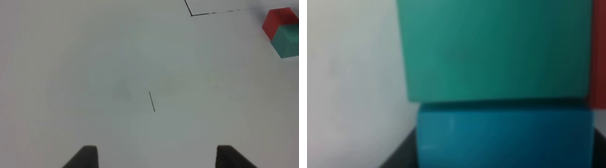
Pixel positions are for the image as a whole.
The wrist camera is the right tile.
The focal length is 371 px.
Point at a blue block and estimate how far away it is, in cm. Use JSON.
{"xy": [504, 147], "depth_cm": 8.8}
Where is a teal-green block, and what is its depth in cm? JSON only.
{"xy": [496, 7], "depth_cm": 7.7}
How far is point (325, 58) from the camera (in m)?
0.114
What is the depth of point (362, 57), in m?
0.114
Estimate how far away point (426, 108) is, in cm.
8.8
